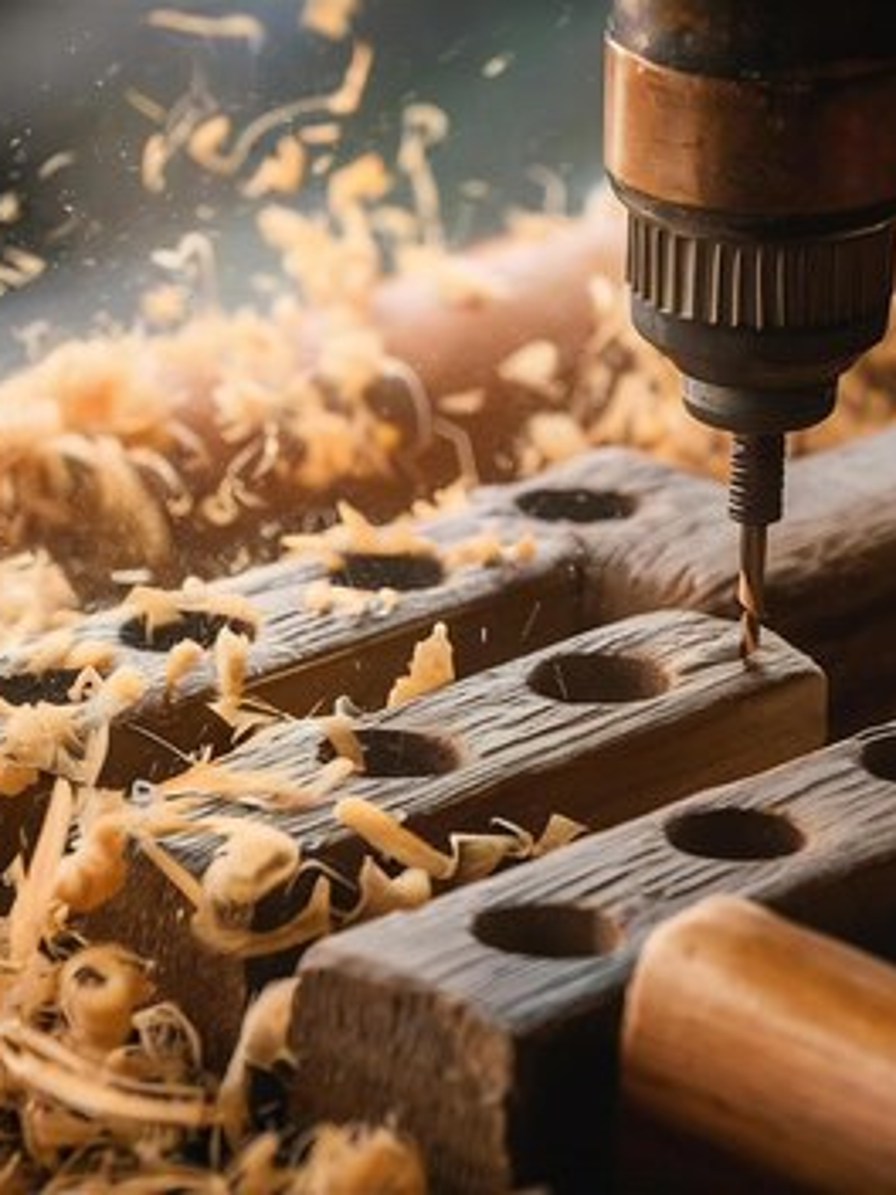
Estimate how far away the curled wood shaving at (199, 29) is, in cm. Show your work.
Edge pixels: (147, 13), (265, 38)
Real span ≈ 2.6 cm
Span in pixels = √((265 - 147)² + (38 - 13)²) = 121 px
Focal length ≈ 4900 px
Distance = focal length × real span / span in pixels = 4900 × 2.6 / 121 = 105.3 cm
